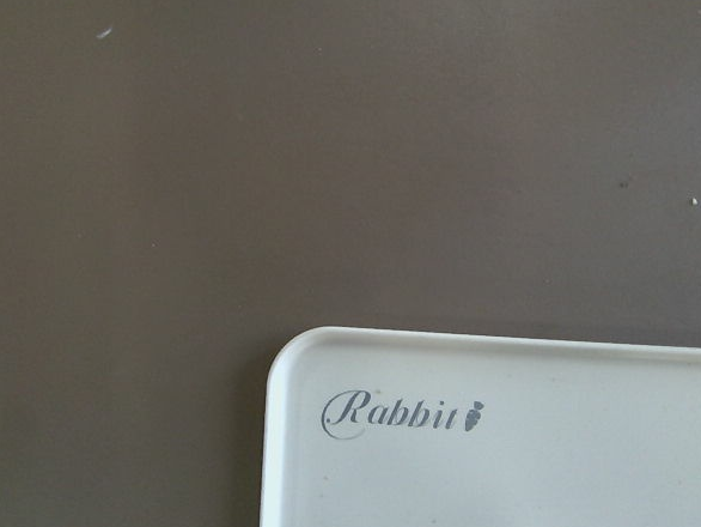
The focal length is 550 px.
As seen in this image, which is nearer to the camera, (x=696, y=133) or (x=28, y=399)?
(x=696, y=133)

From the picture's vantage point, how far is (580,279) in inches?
11.86

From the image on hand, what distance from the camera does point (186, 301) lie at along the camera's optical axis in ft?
1.028

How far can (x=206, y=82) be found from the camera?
0.313 m

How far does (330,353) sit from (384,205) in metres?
0.087

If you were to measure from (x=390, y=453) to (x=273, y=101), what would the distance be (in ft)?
0.676

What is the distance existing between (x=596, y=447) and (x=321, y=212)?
19.5cm

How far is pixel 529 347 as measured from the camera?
0.983 feet

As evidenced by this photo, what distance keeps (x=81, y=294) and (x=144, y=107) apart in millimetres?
113

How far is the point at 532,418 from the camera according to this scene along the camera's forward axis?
0.986 ft

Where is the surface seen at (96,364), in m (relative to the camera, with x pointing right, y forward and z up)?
(-0.146, 0.316, -0.058)

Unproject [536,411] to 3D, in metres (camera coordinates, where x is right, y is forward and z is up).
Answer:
(0.100, 0.300, -0.080)

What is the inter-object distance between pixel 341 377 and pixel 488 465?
0.092 metres

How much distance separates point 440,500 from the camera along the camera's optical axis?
303 millimetres

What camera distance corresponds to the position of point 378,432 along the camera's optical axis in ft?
1.000

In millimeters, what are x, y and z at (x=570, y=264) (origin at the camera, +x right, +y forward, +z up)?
(119, 302, 0)

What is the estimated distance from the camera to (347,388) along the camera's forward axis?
1.003 feet

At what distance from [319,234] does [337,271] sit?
0.076 feet

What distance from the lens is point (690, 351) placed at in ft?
0.954
